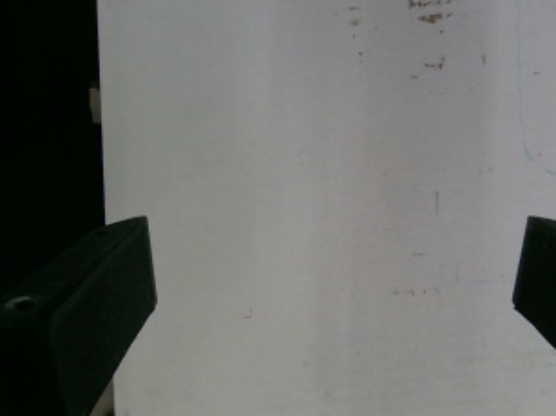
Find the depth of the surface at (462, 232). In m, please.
0.274 meters
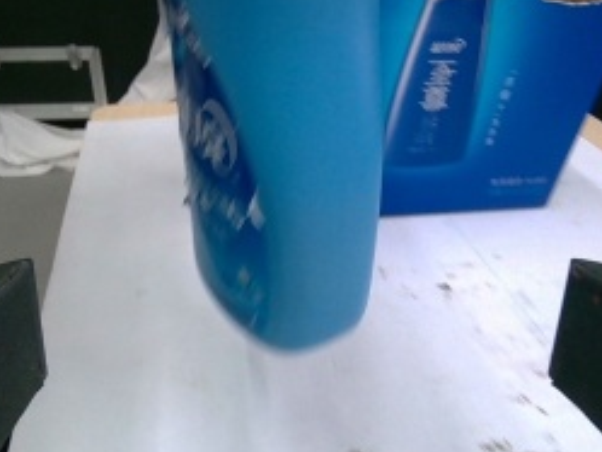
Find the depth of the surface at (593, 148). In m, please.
0.550 meters
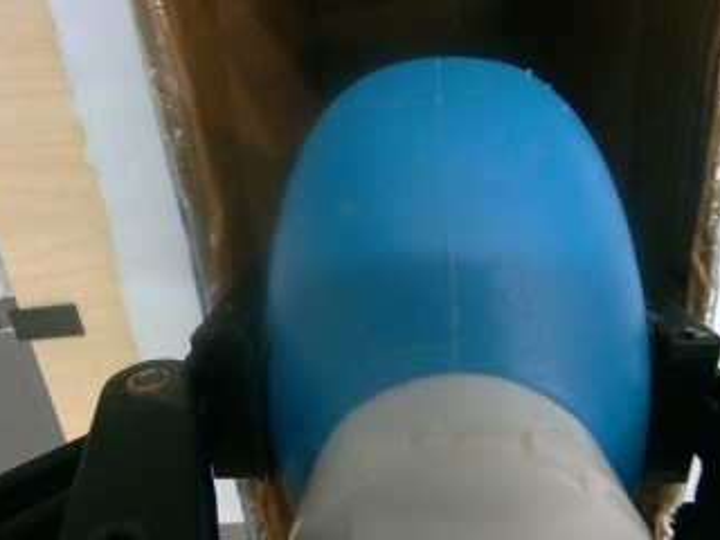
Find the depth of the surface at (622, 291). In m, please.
0.073 meters
